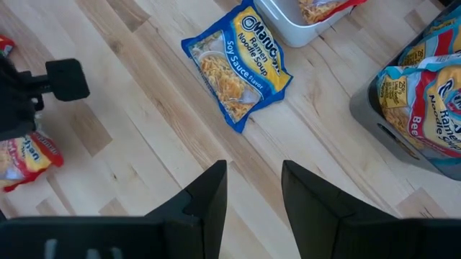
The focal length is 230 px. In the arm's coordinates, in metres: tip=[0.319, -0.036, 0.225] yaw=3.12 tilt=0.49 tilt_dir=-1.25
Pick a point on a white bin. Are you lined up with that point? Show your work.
White bin: at (281, 24)
Going straight down, the gripper lands at: (269, 159)
Error right in the image ≈ 0.020 m
Error up in the image ≈ 0.170 m
Image right, in the arm's axes = (cos(yaw), sin(yaw)) = (cos(3.12), sin(3.12)) = (-1.000, 0.022)
Image up, in the arm's axes = (-sin(yaw), cos(yaw)) = (-0.022, -1.000)
Move = error right * image right + error up * image up = 0.020 * (-1.000, 0.022) + 0.170 * (-0.022, -1.000) = (-0.024, -0.170) m
Goal = tip + move = (0.319, -0.036) + (-0.024, -0.170) = (0.295, -0.206) m
Distance to move = sqrt((-0.024)^2 + (-0.170)^2) = 0.172 m
Lined up (within 0.02 m)? 0.172 >= 0.02, so no
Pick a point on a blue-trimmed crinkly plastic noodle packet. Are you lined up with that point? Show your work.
Blue-trimmed crinkly plastic noodle packet: at (235, 53)
Going straight down, the gripper lands at: (269, 159)
Error right in the image ≈ -0.041 m
Error up in the image ≈ 0.145 m
Image right, in the arm's axes = (cos(yaw), sin(yaw)) = (cos(3.12), sin(3.12)) = (-1.000, 0.022)
Image up, in the arm's axes = (-sin(yaw), cos(yaw)) = (-0.022, -1.000)
Move = error right * image right + error up * image up = -0.041 * (-1.000, 0.022) + 0.145 * (-0.022, -1.000) = (0.038, -0.146) m
Goal = tip + move = (0.319, -0.036) + (0.038, -0.146) = (0.357, -0.182) m
Distance to move = sqrt(0.038^2 + (-0.146)^2) = 0.151 m
Lined up (within 0.02 m)? 0.151 >= 0.02, so no
